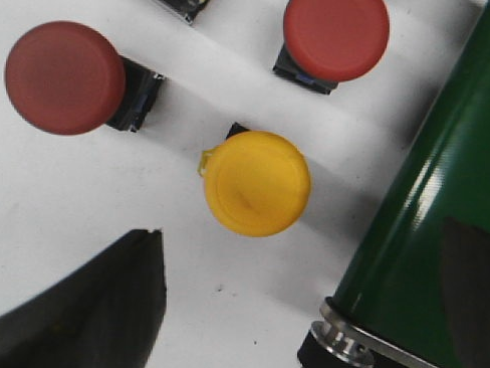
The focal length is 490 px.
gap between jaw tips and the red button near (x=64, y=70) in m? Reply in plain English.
It measures 0.111 m.
